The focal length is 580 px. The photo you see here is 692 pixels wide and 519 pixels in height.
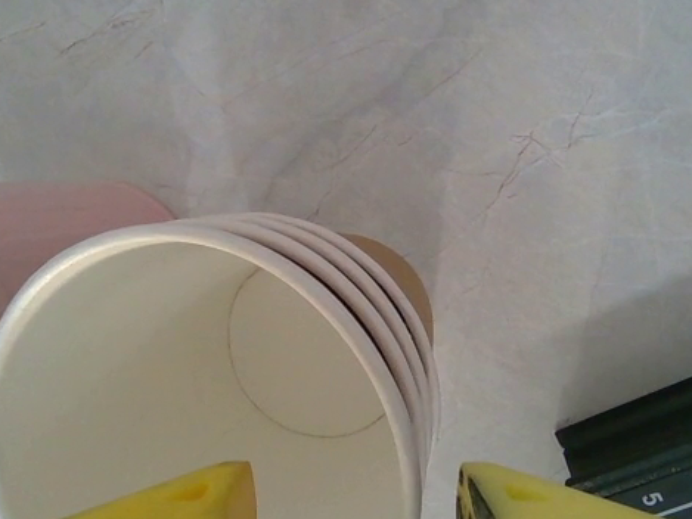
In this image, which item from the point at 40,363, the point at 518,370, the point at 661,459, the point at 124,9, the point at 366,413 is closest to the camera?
the point at 40,363

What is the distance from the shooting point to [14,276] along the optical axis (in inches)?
6.07

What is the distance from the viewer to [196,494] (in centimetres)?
7.8

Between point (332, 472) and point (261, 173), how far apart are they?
118 mm

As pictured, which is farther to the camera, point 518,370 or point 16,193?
point 518,370

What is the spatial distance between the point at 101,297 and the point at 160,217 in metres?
0.113

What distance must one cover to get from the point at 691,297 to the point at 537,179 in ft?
0.216

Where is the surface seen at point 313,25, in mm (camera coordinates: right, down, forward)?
(-12, -88, 220)

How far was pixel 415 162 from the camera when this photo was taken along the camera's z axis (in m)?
0.216

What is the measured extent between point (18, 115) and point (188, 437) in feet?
0.597

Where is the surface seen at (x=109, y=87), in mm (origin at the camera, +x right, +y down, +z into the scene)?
(-100, -73, 246)

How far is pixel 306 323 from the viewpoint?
204mm

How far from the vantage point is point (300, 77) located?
0.734 feet

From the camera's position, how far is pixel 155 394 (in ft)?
0.520

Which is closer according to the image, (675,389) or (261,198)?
(675,389)

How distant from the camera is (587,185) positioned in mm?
201

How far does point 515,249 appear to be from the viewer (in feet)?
0.690

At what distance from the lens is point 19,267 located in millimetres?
157

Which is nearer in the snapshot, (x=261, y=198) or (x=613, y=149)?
(x=613, y=149)

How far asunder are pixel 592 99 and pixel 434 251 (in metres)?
0.075

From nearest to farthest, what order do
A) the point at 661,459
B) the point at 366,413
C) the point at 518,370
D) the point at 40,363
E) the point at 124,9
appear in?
1. the point at 40,363
2. the point at 661,459
3. the point at 366,413
4. the point at 518,370
5. the point at 124,9

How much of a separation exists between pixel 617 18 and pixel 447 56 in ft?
0.185

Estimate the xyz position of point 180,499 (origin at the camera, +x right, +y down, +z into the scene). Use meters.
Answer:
(-0.022, 0.032, 0.076)
